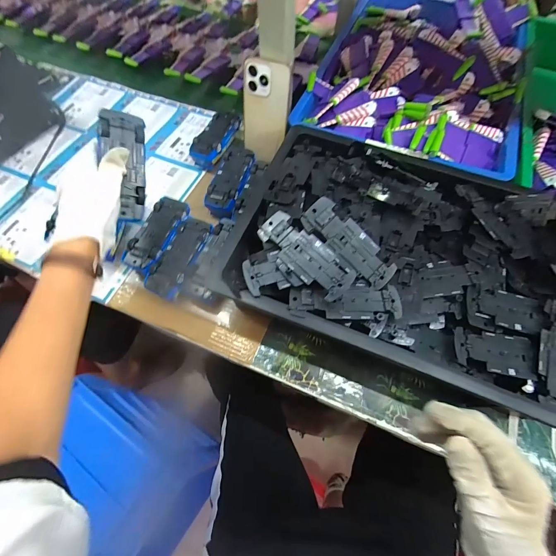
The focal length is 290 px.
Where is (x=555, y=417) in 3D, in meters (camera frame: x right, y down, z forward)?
(0.279, 0.140, 0.296)

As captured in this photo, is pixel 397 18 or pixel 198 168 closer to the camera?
pixel 198 168

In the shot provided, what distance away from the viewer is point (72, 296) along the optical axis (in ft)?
0.974

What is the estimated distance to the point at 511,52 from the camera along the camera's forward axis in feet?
1.937

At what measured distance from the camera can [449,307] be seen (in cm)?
36.5

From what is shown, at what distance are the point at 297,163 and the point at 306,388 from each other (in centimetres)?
31.9

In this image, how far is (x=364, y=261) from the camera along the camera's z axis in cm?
35.1

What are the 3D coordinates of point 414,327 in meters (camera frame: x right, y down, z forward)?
(0.164, 0.059, 0.355)

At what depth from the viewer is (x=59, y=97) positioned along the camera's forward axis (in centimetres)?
66.3

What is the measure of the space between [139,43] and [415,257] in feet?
2.770

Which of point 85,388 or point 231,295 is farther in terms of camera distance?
point 85,388

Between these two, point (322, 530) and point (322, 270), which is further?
point (322, 530)

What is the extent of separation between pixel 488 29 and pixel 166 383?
1.327 meters

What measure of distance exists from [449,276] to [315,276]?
0.572 ft

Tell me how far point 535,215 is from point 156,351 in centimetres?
104.2

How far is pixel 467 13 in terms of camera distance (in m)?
0.686

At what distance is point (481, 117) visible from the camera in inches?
21.02

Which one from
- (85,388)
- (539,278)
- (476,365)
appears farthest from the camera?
(85,388)

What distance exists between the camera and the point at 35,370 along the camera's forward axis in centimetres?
27.0

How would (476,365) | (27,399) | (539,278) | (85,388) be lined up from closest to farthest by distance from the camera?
1. (27,399)
2. (476,365)
3. (539,278)
4. (85,388)

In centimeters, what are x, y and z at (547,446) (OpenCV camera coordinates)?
(32.8, 20.6, 35.8)

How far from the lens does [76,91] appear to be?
26.69 inches

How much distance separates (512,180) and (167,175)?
58.2 centimetres
